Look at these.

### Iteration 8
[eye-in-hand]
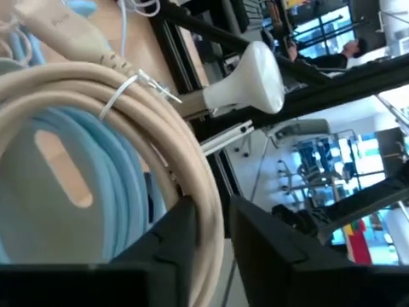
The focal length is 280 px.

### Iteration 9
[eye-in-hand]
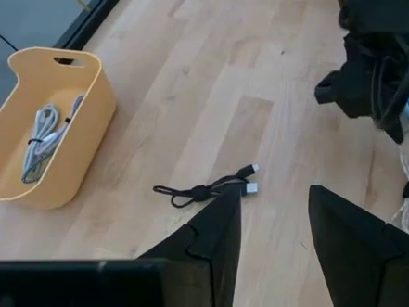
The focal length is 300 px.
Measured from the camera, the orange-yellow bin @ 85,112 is 36.1 cm away.
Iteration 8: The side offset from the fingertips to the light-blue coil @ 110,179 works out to 4.6 cm left.
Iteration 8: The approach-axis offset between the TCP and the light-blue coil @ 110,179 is 2.2 cm.
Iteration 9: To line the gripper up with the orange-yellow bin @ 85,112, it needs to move 20.4 cm left.
